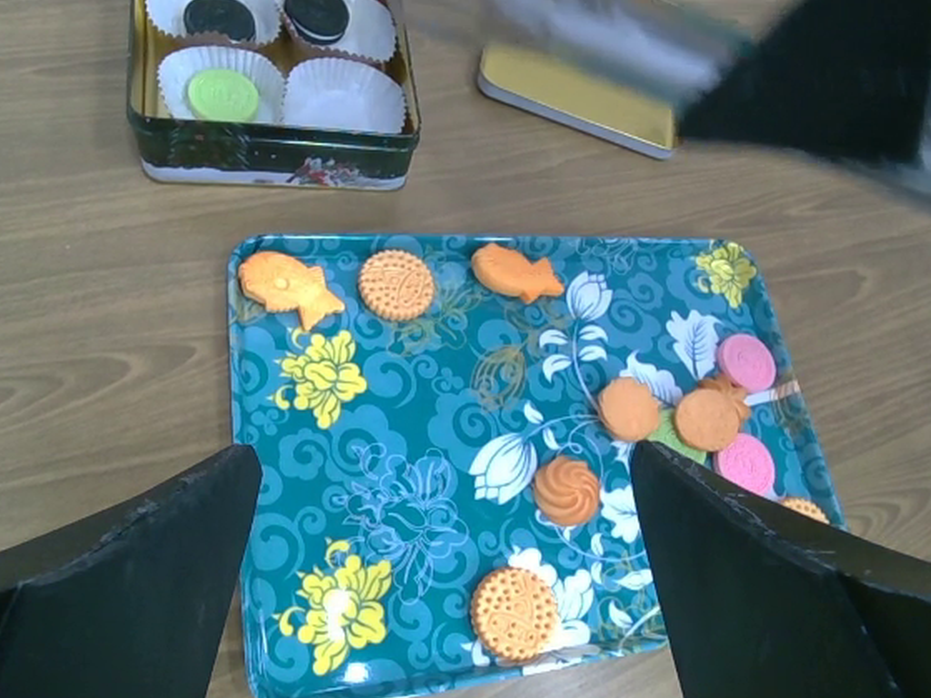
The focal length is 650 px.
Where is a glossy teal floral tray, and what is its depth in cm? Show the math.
Location: (402, 435)
Edges: (526, 239), (547, 668)
Span in pixels = √((547 - 526)² + (668 - 239)²) = 430 px
Physical span ≈ 26.7 cm
Depth = focal length × physical span / span in pixels = 650 × 26.7 / 430 = 40.4 cm
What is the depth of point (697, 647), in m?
0.11
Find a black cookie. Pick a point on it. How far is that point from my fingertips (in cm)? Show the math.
Where the fingertips would meet: pixel (442, 459), depth ≈ 14.9 cm
Black cookie: pixel (209, 14), depth ≈ 42.9 cm
Ahead = object depth - fingertip depth = 42.9 - 14.9 = 28.0 cm
Right of the fingertips ≈ -15.9 cm
Down from the fingertips ≈ -26.2 cm
Distance = √(ahead² + right² + down²) = √(28.0² + (-15.9)² + (-26.2)²) = 41.5 cm
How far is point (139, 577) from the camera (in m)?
0.09
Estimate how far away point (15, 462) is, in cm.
32.5
